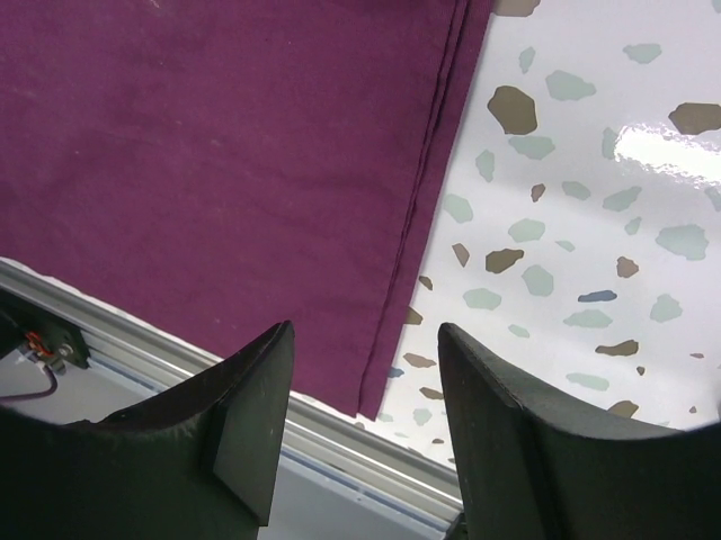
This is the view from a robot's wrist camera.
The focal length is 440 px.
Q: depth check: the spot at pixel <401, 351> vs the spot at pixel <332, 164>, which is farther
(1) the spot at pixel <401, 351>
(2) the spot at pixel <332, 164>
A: 1
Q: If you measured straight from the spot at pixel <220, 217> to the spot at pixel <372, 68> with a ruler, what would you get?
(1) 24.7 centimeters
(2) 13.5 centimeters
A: 2
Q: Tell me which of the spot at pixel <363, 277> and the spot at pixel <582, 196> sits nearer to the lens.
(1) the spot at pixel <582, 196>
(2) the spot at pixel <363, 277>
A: 1
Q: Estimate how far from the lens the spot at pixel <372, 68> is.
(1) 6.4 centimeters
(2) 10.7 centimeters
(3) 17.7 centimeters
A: 3
